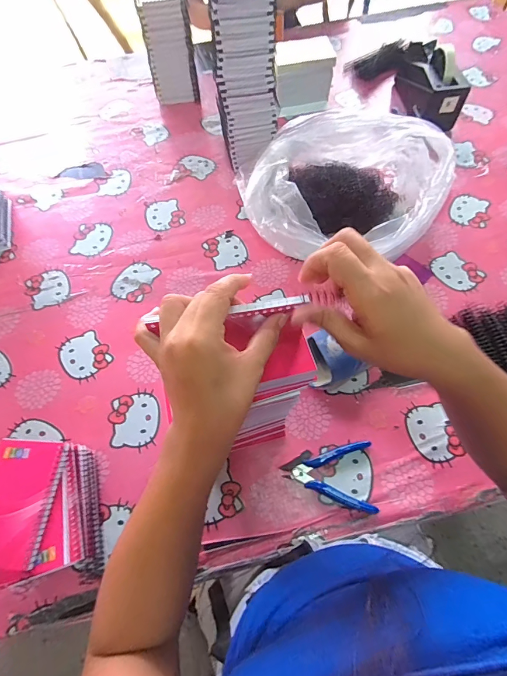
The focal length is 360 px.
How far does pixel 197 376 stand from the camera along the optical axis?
244mm

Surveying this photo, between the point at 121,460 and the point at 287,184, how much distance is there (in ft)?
1.656

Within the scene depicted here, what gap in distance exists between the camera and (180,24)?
743 mm

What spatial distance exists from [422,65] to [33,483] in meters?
1.022

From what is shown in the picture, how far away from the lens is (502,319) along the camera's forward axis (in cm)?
55.0

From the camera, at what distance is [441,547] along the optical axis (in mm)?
1206

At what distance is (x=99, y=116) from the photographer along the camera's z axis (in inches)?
34.05

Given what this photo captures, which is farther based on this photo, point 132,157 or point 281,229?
point 132,157

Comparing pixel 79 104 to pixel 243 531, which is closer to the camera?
pixel 243 531

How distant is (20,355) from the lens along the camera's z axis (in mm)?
587

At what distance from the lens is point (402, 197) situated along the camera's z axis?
2.241 feet

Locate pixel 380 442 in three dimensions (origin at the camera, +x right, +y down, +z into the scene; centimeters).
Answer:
(17.6, 14.5, 50.4)

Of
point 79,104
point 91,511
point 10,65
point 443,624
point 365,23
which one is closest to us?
point 443,624

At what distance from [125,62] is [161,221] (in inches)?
24.16

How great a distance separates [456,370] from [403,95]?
82.6cm

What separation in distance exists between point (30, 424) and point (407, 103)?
96.7 centimetres

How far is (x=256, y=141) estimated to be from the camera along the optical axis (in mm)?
698

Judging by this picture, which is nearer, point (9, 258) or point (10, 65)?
point (9, 258)

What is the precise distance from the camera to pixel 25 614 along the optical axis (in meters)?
0.434

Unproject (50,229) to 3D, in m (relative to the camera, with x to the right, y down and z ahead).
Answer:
(-0.394, -0.210, 0.707)

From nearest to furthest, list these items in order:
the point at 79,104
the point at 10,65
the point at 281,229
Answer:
the point at 281,229
the point at 79,104
the point at 10,65

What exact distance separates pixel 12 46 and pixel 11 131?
33.27 inches

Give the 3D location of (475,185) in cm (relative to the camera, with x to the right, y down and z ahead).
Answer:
(43.9, -30.1, 71.9)
